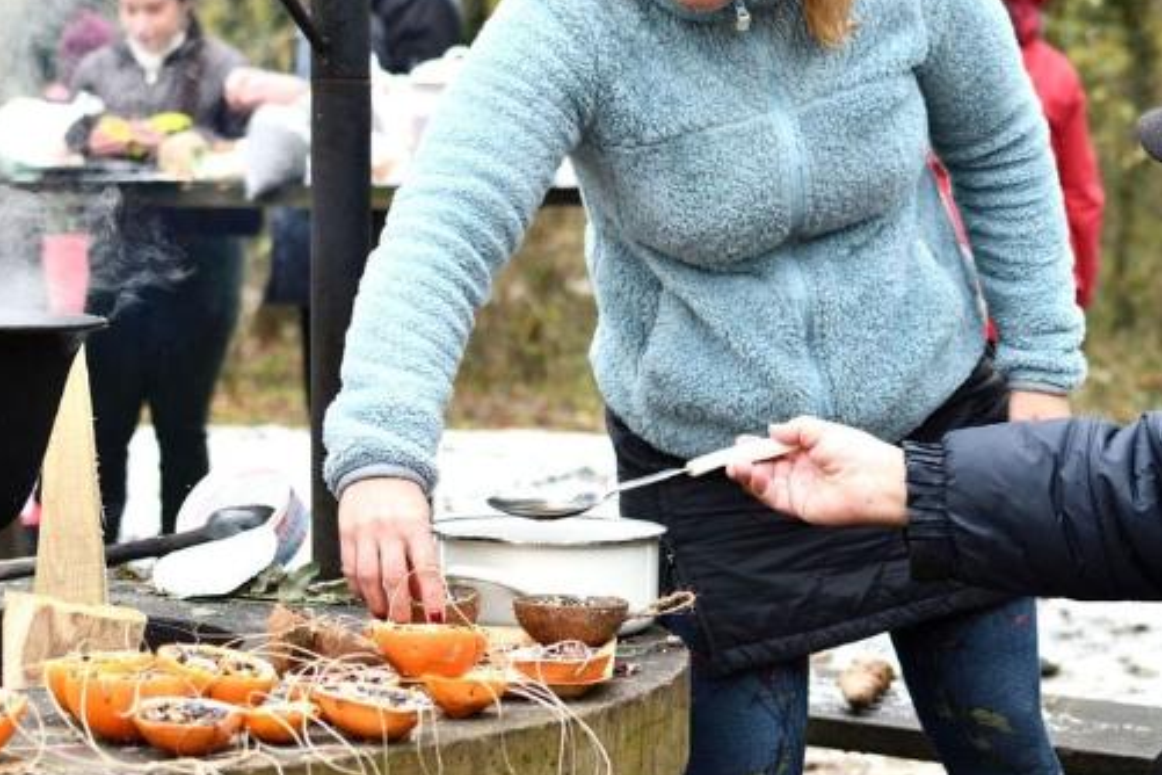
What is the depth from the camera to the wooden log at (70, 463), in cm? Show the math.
Edges: (78, 352), (78, 604)
Real size parallel to the image plane ≈ 32.2 cm
Size in the image = 604 - 352 = 252 px
Focal length ≈ 2470 px
Depth = focal length * real size / size in the image = 2470 * 32.2 / 252 = 315.6 cm
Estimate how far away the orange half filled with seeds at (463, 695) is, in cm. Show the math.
Edges: (426, 695), (509, 681)
Real size parallel to the image plane ≈ 8.8 cm
Size in the image = sqrt((509 - 426)^2 + (695 - 681)^2) = 84 px
Depth = focal length * real size / size in the image = 2470 * 8.8 / 84 = 258.8 cm
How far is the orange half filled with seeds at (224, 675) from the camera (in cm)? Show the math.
Edges: (155, 653), (275, 686)
Real size parallel to the image plane ≈ 13.1 cm
Size in the image = sqrt((275 - 155)^2 + (686 - 653)^2) = 124 px
Depth = focal length * real size / size in the image = 2470 * 13.1 / 124 = 260.9 cm
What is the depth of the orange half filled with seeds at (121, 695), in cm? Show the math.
Edges: (74, 688), (196, 691)
Real size parallel to the image plane ≈ 12.2 cm
Size in the image = sqrt((196 - 74)^2 + (691 - 688)^2) = 122 px
Depth = focal length * real size / size in the image = 2470 * 12.2 / 122 = 247.0 cm
